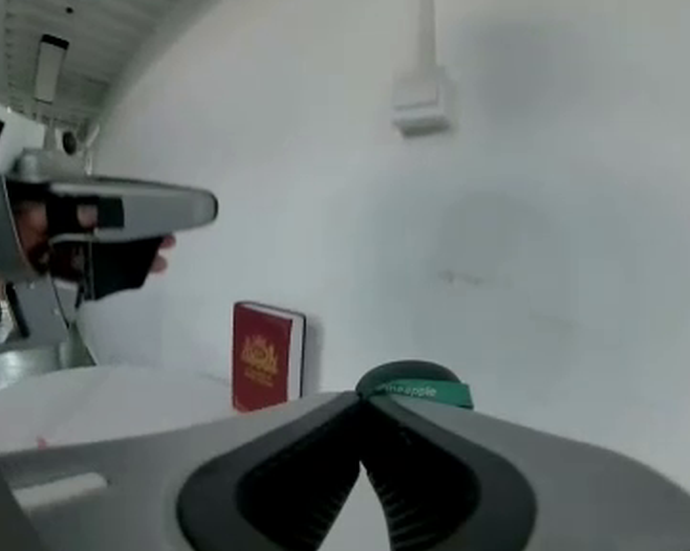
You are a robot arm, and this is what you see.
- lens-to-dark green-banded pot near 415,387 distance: 115 millimeters
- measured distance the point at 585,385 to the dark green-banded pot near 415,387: 338 millimeters
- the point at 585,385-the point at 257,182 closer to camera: the point at 585,385
